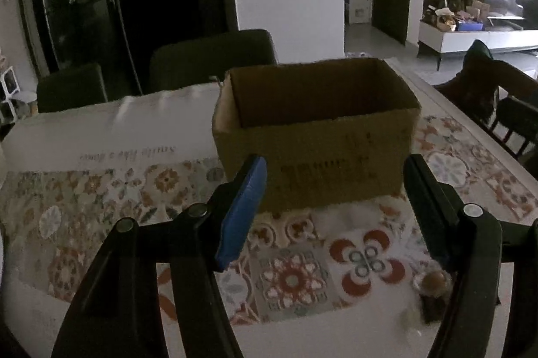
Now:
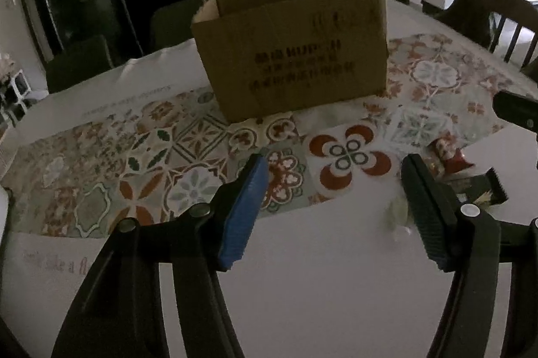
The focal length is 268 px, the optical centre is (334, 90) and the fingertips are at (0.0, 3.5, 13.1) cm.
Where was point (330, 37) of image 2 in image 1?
[359, 153]
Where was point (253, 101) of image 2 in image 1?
[271, 198]
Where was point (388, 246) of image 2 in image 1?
[401, 346]
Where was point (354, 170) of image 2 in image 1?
[372, 278]
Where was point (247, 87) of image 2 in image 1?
[268, 190]
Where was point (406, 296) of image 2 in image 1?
out of view
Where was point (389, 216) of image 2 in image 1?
[404, 319]
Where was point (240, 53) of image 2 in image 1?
[266, 164]
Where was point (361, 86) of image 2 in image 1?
[380, 188]
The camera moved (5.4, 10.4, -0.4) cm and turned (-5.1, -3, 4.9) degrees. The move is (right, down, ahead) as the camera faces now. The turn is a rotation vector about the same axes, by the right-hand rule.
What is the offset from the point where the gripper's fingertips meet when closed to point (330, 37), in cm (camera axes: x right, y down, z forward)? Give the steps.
Match in image 1: (359, 153)
Lens distortion: small
Corrected for the turn = (359, 153) rotated by (5.1, 3, -4.9) degrees = (377, 126)
Parallax in y = 126 - 37 = 89 px
Pixels from centre = 126 - 90 = 36 px
Depth = (focal length * move down - pixels from centre * move ahead) / parallax = (268 * 10.4 - 36 * (-0.4)) / 89 = (2787.2 - (-14.4)) / 89 = 2801.6 / 89 = 31.5 cm
Right of the camera = (x - centre x) * depth / focal length = (330 - 334) * 31.5 / 268 = -0.5 cm
Down from the camera = (y - centre y) * depth / focal length = (37 - 90) * 31.5 / 268 = -6.2 cm
From the fingertips = (right, down, depth) - fingertips = (-0.5, -6.2, 31.5) - (0.0, 3.5, 13.1) = (-0.5, -9.7, 18.4) cm
Is that point where the fingertips would close? no
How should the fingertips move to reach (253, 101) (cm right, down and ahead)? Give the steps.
Match in image 1: (271, 198)
Lens distortion: too large to triangulate
Depth by eye: about 33.6 cm
Right of the camera: about -10.5 cm
Down from the camera: about 1.4 cm
From the fingertips = (right, down, depth) - fingertips = (-10.5, 1.4, 33.6) - (0.0, 3.5, 13.1) = (-10.5, -2.1, 20.5) cm
Is that point where the fingertips would close? no
